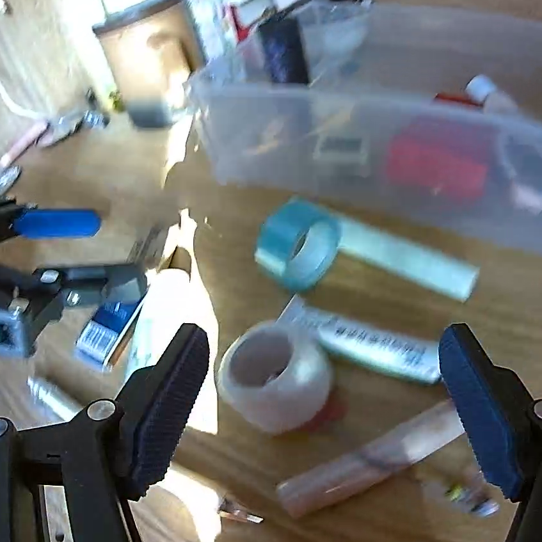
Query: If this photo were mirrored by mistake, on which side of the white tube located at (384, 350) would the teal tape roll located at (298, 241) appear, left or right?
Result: right
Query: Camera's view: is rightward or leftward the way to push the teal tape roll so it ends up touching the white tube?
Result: rightward
